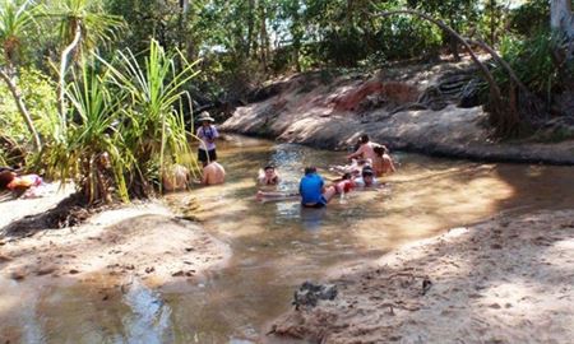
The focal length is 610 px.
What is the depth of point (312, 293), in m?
4.465
